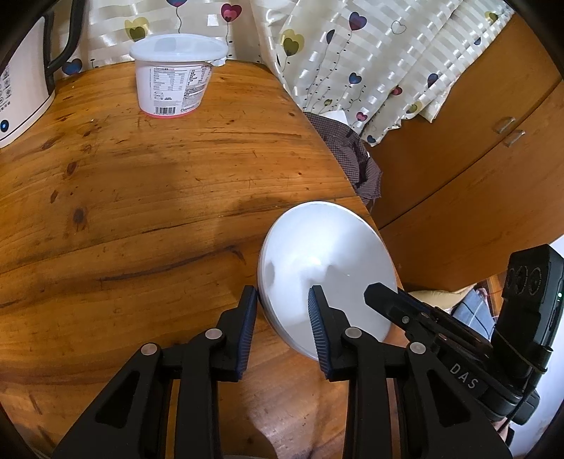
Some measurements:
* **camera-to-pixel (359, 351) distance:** 7 cm.
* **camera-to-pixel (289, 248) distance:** 15 cm.
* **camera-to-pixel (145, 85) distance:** 16 cm.
